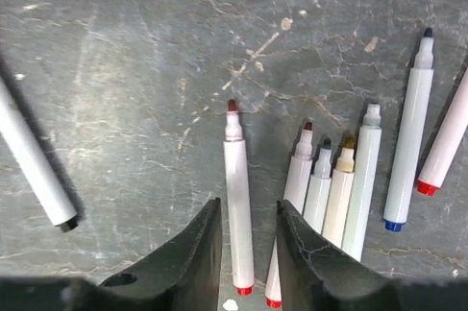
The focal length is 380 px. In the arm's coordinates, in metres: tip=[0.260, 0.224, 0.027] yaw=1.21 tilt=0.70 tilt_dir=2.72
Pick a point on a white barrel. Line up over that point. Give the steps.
White barrel: at (21, 142)
Spot straight below the gripper: (247, 203)
Offset right in the image ≈ -0.091 m
Offset up in the image ≈ 0.028 m
Image right, in the arm's axes = (cos(yaw), sin(yaw)) = (cos(1.21), sin(1.21)) = (0.353, 0.936)
Image up, in the arm's axes = (-sin(yaw), cos(yaw)) = (-0.936, 0.353)
Move = offset right × image right + offset up × image up = -0.091 × (0.353, 0.936) + 0.028 × (-0.936, 0.353) = (-0.058, -0.075) m
Goal = tip + move = (0.260, 0.224) + (-0.058, -0.075) = (0.202, 0.149) m
Length of the move = √((-0.058)² + (-0.075)²) = 0.095 m
Lined up to begin with (within 0.02 m)? 0.095 ≥ 0.02, so no
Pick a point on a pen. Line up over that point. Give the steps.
Pen: at (421, 75)
Spot straight below the gripper: (247, 203)
Offset right in the image ≈ 0.071 m
Offset up in the image ≈ 0.053 m
Image right, in the arm's axes = (cos(yaw), sin(yaw)) = (cos(1.21), sin(1.21)) = (0.353, 0.936)
Image up, in the arm's axes = (-sin(yaw), cos(yaw)) = (-0.936, 0.353)
Move = offset right × image right + offset up × image up = 0.071 × (0.353, 0.936) + 0.053 × (-0.936, 0.353) = (-0.025, 0.085) m
Goal = tip + move = (0.260, 0.224) + (-0.025, 0.085) = (0.235, 0.309) m
Length of the move = √((-0.025)² + 0.085²) = 0.089 m
Lined up to begin with (within 0.02 m)? 0.089 ≥ 0.02, so no
